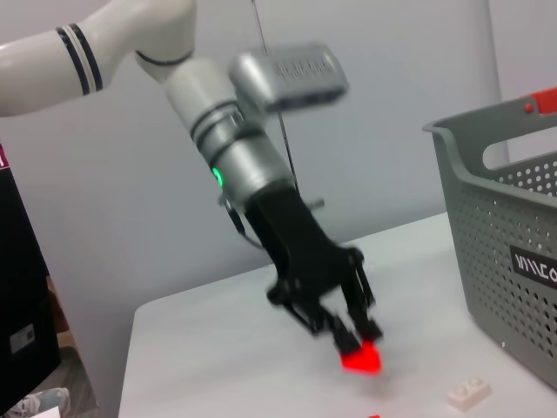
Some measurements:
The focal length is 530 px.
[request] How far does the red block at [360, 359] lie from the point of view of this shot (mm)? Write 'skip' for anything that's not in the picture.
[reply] 418mm.
